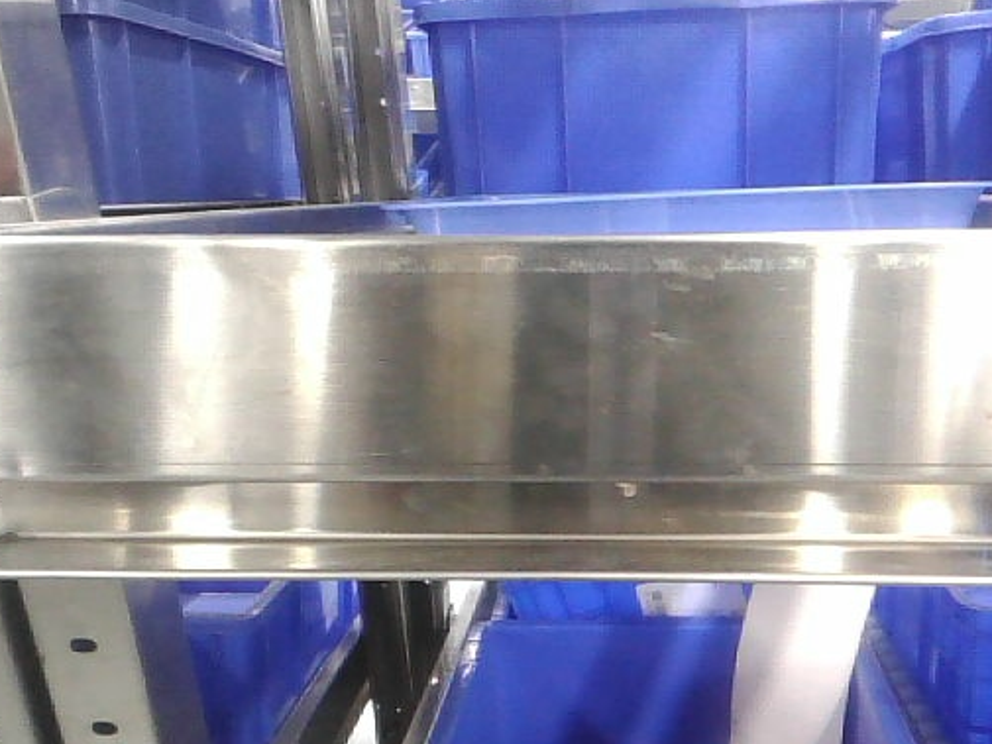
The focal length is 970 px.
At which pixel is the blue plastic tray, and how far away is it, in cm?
(922, 205), 49.5 cm
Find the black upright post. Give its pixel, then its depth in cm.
(342, 50), 97.9 cm
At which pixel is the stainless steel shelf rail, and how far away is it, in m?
(930, 407), 0.265 m
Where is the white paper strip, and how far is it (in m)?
(800, 644), 0.841 m
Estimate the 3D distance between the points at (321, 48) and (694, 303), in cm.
85.7
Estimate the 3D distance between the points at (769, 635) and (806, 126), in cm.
42.9
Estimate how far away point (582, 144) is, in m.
0.740
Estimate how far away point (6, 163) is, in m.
0.384
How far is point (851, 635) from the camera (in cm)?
82.0
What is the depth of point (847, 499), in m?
0.304
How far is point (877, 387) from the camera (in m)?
0.264
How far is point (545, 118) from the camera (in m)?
0.739
